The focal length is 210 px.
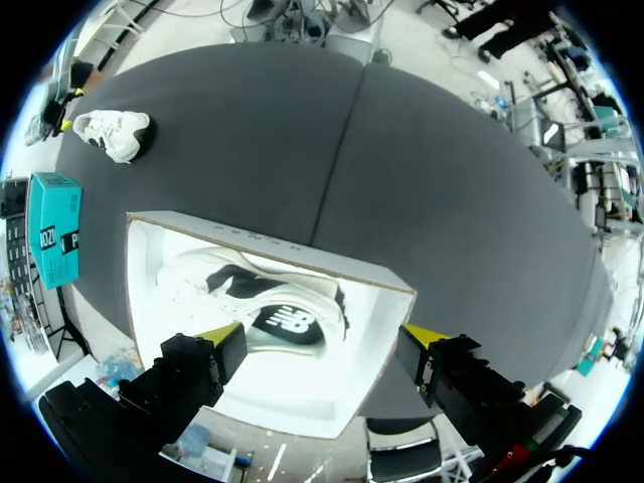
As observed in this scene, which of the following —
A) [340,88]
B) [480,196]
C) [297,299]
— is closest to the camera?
[297,299]

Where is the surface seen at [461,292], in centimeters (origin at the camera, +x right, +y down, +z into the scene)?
(24.6, 8.1, 31.4)

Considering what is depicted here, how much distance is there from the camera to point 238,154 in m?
0.28

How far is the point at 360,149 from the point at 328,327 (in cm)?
24.1

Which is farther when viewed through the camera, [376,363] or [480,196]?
[480,196]

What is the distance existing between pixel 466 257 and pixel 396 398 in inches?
12.71

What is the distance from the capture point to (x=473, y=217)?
296 millimetres

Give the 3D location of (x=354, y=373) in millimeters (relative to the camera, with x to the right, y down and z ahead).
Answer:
(52, 208, 302)

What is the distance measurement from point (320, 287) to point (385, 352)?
0.12 m

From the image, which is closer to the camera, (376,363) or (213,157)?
(376,363)

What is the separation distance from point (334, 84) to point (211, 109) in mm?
208

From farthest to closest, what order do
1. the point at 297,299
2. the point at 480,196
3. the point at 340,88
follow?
the point at 480,196 → the point at 340,88 → the point at 297,299

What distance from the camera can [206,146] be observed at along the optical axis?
0.908ft

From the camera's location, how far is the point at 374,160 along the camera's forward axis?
0.931 feet

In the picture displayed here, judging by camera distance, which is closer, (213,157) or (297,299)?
(297,299)

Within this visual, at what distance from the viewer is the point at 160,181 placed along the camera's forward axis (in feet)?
0.93

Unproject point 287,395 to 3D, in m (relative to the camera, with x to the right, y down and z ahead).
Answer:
(-0.069, 0.286, 0.331)

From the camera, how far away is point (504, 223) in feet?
0.97

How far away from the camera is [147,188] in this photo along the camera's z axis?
28.4cm

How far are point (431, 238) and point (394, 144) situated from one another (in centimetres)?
15.5

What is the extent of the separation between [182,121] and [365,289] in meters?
0.43

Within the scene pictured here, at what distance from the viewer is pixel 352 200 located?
0.29 metres

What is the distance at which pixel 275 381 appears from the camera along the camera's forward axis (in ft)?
1.07
